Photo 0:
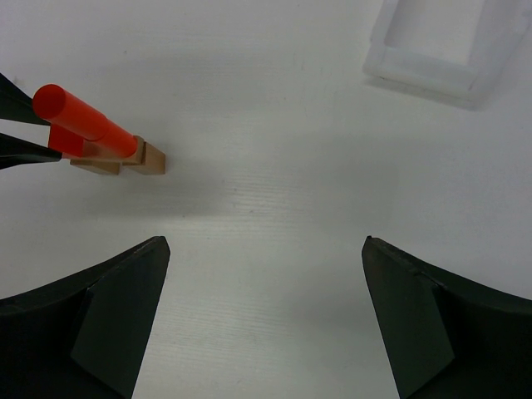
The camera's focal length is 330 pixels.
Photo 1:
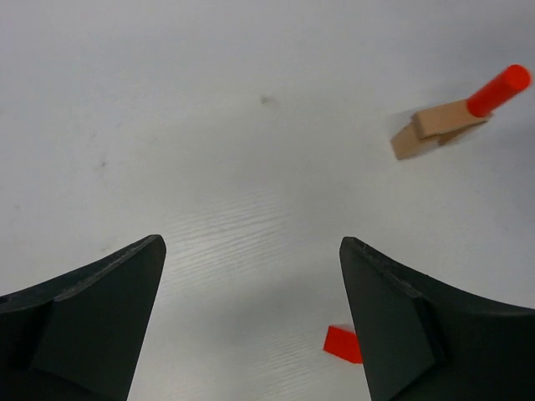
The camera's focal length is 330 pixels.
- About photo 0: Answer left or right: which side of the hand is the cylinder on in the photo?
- left
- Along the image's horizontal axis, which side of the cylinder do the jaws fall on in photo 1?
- left
